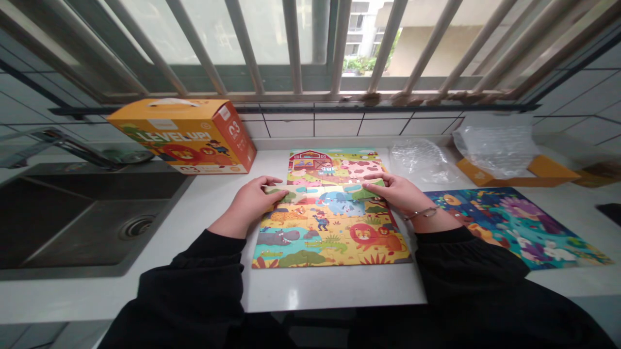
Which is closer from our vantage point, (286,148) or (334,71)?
(334,71)

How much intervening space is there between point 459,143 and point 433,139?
0.106m

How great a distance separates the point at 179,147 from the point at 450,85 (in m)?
0.707

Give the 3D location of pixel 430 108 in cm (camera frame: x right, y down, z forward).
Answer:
(33.7, -26.0, 45.6)

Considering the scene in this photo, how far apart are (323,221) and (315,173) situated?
192mm

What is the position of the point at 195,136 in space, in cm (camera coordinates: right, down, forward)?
(-25.4, -11.0, 33.1)

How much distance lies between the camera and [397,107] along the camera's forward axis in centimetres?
44.6

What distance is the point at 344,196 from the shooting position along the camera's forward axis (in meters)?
0.408

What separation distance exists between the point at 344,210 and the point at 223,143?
35.2 centimetres

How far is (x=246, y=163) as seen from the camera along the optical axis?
0.462 meters

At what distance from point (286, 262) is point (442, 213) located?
0.310 metres

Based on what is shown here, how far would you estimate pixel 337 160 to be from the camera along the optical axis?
1.710ft

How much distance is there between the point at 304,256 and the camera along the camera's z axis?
12.00 inches

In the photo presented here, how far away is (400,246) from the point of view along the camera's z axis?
1.046ft

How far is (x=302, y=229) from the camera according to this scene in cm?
34.3

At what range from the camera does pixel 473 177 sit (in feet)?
1.467

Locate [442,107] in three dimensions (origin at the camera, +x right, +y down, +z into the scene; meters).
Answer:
(0.370, -0.262, 0.452)

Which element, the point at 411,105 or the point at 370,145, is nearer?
the point at 411,105

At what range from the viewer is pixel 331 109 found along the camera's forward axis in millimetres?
443

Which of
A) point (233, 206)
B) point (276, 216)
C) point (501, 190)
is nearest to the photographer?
point (233, 206)

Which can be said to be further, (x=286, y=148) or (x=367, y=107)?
(x=286, y=148)

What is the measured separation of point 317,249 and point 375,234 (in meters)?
0.132

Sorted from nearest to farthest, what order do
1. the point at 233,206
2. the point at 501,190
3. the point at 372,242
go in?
the point at 233,206
the point at 372,242
the point at 501,190
